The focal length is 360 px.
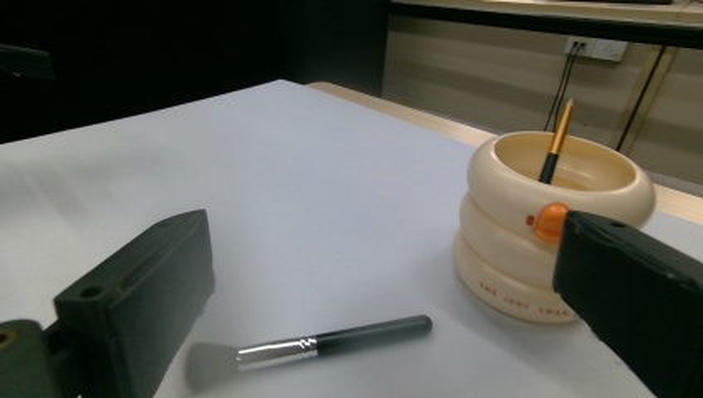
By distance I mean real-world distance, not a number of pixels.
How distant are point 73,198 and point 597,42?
58.35 inches

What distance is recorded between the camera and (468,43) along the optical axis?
59.95 inches

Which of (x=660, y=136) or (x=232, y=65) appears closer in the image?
(x=232, y=65)

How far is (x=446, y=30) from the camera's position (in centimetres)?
156.5

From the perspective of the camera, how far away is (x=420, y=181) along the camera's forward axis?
388mm

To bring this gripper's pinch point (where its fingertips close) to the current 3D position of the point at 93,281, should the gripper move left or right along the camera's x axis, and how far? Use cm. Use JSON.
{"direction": "left", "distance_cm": 5.3}

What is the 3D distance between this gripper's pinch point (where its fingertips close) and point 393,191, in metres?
0.262

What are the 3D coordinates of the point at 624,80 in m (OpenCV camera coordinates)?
(0.923, -0.398, 1.207)

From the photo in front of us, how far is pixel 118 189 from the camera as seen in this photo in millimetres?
374

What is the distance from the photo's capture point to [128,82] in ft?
2.608

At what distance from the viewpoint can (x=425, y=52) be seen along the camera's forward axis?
5.502ft

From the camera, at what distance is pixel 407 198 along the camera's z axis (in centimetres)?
36.0

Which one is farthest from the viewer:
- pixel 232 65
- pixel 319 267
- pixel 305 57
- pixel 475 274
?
pixel 305 57

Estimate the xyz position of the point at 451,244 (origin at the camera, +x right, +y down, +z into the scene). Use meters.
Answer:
(0.084, 0.039, 0.302)

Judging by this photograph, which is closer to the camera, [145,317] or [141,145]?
[145,317]

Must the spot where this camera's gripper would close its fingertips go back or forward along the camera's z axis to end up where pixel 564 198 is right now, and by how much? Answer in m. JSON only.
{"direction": "forward", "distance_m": 0.073}

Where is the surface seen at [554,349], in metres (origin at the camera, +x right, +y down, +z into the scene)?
(0.125, 0.093, 0.220)

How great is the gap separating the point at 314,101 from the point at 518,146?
0.414 m

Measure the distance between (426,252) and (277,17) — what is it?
38.40 inches

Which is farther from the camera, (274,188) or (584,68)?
(584,68)

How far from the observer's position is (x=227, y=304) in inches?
9.80

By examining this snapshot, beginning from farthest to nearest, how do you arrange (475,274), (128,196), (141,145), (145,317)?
(141,145) > (128,196) > (475,274) > (145,317)

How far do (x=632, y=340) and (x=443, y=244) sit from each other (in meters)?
0.237

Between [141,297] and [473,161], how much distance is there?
0.687ft

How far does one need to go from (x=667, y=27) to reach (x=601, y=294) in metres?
1.089

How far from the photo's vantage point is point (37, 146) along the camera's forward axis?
0.460 meters

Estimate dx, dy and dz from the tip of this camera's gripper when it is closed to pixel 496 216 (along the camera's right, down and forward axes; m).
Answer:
(0.077, 0.004, 0.100)
